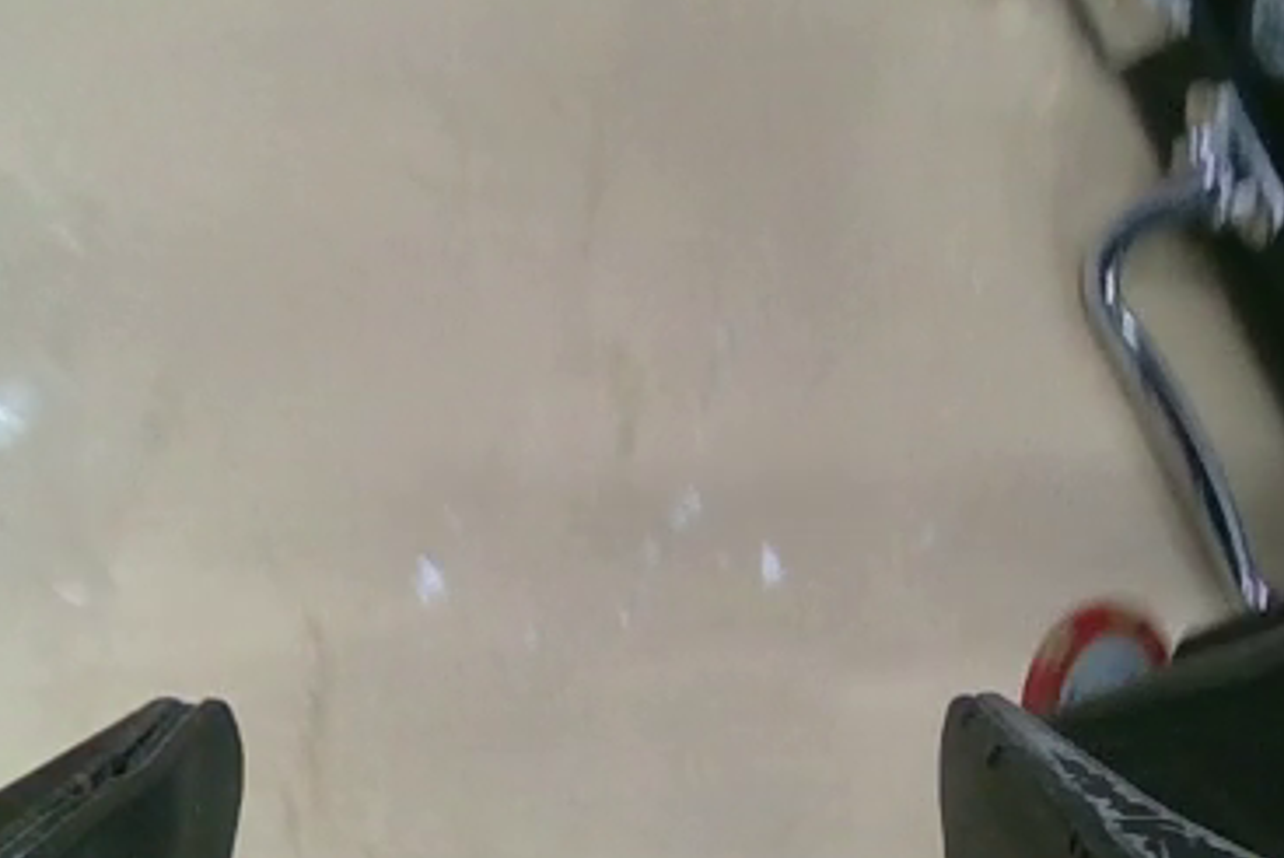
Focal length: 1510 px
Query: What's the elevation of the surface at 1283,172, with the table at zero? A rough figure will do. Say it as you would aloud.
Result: thirty-five millimetres
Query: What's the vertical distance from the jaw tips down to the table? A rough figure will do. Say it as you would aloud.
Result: one hundred forty-four millimetres
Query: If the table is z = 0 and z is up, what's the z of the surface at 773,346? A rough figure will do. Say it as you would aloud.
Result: zero millimetres
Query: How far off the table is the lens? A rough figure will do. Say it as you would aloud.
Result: two hundred eighty-seven millimetres
